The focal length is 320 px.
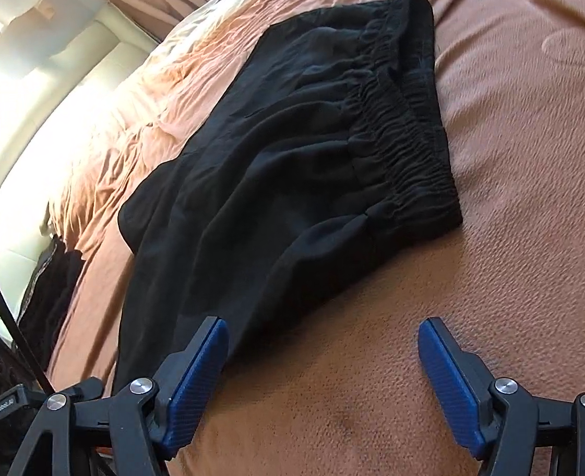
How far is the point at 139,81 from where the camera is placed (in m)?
1.116

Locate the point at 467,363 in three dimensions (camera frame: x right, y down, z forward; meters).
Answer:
(0.052, 0.038, 0.084)

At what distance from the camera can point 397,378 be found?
0.467 ft

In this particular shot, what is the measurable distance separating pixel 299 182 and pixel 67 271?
0.741 m

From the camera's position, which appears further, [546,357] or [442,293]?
[442,293]

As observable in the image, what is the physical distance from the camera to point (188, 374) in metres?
0.088

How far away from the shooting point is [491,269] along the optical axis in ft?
0.436

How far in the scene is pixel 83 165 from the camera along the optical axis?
932 mm

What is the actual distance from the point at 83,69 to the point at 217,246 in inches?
72.65

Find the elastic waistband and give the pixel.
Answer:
[405, 114]

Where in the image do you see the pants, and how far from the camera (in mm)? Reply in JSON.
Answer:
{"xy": [295, 156], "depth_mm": 209}

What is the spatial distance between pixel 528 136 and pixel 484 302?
0.097m

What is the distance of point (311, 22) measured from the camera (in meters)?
0.353

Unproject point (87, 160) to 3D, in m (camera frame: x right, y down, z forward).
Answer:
(-0.701, -0.255, 0.939)

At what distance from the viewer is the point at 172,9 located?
4.630 feet

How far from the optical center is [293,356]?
186 millimetres

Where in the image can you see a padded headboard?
(13, 105)

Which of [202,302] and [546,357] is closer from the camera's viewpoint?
[546,357]

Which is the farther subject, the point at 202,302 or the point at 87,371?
the point at 87,371

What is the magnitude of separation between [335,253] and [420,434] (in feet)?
0.331
